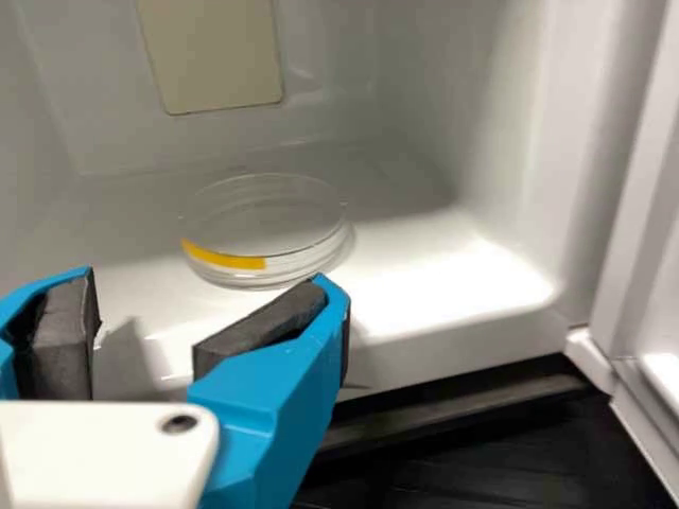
Camera distance of the open incubator near <477, 159>?
A. 39.5cm
B. 95.1cm
C. 25.5cm
D. 61.3cm
C
The surface at <244, 60> or the surface at <194, 287>: which one is nearer the camera?
A. the surface at <194, 287>
B. the surface at <244, 60>
A
depth of the surface at <218, 75> relative to the surface at <450, 89>, how much more
A. 18.5cm
B. 8.6cm
B
depth from camera for the surface at <222, 98>
A. 68.5cm
B. 36.7cm
C. 128.0cm
B
